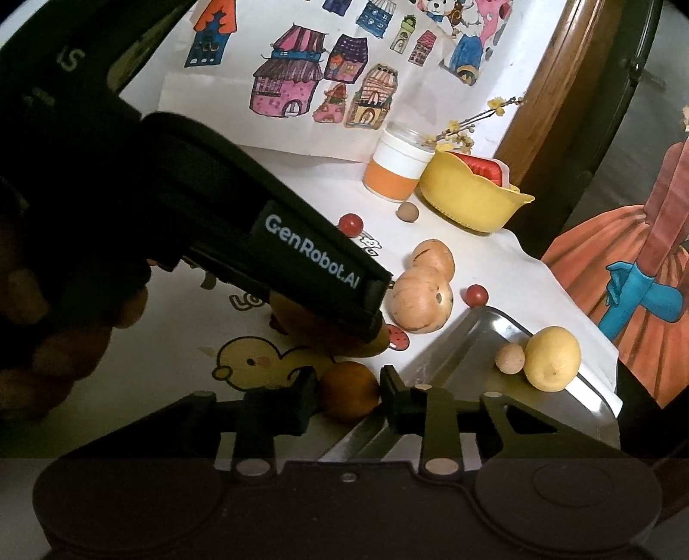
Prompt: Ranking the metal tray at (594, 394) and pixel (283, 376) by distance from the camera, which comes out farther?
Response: The metal tray at (594, 394)

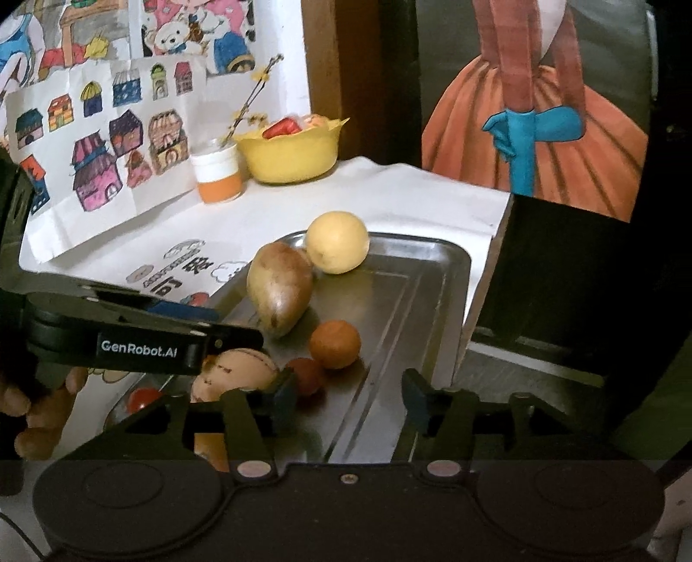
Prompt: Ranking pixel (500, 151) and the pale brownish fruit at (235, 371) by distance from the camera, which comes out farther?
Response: Pixel (500, 151)

